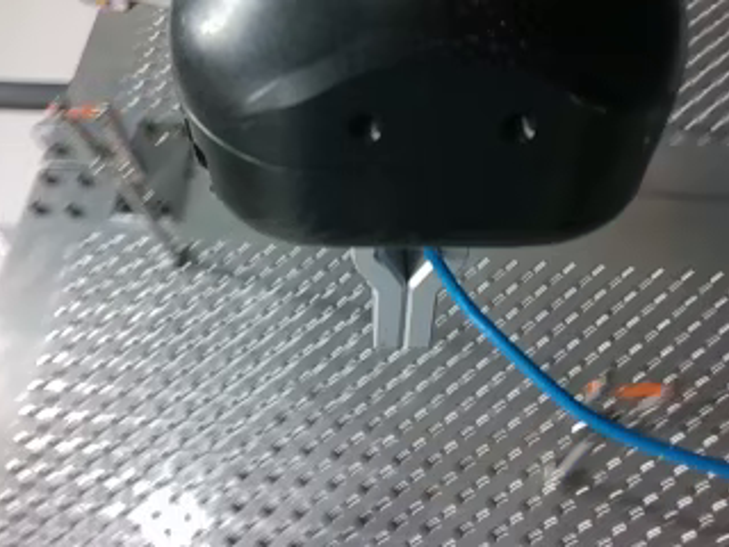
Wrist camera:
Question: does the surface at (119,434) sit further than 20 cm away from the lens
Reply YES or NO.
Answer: YES

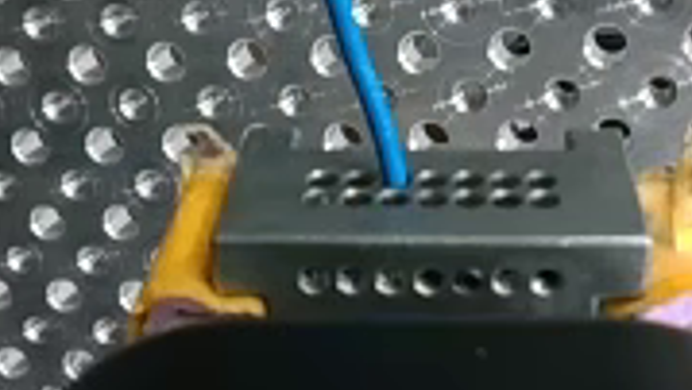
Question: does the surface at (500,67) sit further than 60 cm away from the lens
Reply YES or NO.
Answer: NO

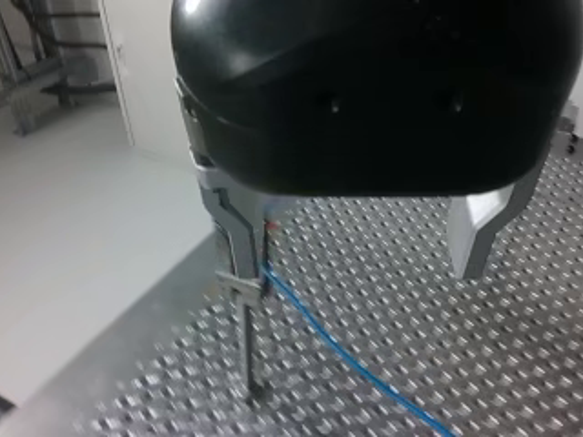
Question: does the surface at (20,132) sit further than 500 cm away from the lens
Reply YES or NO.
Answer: NO

